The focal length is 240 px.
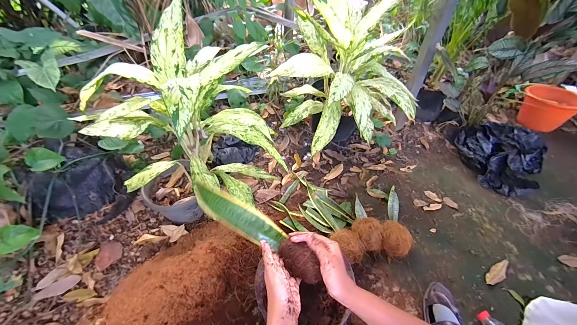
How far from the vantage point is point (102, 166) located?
944 mm

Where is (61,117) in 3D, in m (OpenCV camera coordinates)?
(-0.876, -0.175, 0.935)

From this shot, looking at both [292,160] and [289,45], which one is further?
[289,45]

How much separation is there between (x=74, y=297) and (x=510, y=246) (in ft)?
4.924

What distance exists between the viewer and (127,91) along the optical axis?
1.363m

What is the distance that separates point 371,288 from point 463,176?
2.450ft

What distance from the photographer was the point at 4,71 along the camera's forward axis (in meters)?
1.081

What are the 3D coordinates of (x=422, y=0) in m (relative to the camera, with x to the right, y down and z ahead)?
(1.019, -1.235, 1.842)

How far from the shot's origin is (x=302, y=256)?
44.7 cm

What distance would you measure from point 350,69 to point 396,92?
0.251 meters

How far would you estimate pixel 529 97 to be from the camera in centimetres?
139.0

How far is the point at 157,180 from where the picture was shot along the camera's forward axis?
962 mm

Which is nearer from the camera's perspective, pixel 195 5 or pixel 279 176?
pixel 279 176

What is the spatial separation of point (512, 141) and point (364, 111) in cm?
82.8

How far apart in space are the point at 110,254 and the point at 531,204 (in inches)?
65.39

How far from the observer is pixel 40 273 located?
79.4 centimetres

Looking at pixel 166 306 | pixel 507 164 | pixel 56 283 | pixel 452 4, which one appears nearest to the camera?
pixel 166 306

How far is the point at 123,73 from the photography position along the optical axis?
0.604 m

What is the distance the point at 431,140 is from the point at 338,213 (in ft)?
2.520

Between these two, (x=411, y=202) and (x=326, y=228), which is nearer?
(x=326, y=228)

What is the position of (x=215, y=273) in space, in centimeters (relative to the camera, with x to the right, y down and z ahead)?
(-23.1, 35.5, 77.1)

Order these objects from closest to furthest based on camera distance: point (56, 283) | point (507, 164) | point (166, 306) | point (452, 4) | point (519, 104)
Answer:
1. point (166, 306)
2. point (56, 283)
3. point (452, 4)
4. point (507, 164)
5. point (519, 104)

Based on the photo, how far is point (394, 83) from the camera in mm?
896
